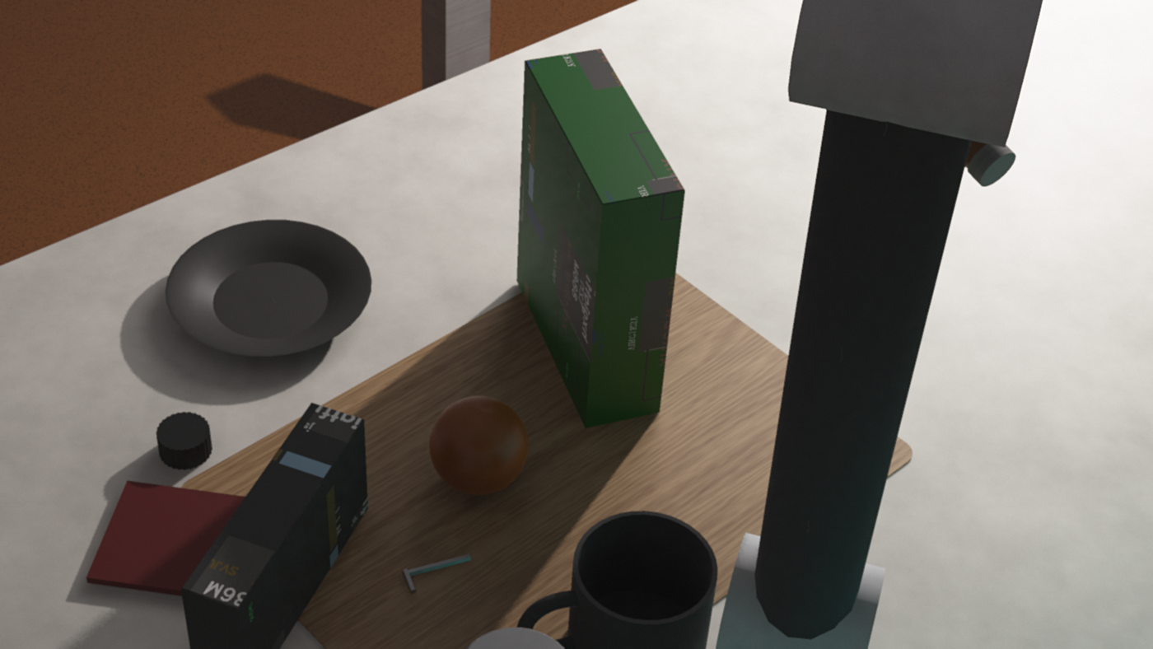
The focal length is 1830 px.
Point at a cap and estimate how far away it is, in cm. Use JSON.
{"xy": [184, 441], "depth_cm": 124.1}
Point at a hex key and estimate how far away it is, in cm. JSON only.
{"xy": [430, 568], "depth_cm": 119.0}
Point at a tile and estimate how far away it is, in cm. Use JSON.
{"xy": [159, 536], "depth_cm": 119.6}
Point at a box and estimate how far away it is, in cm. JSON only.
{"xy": [281, 537], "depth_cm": 109.5}
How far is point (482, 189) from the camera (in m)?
1.484
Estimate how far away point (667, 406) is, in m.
1.313
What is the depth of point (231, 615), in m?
1.062
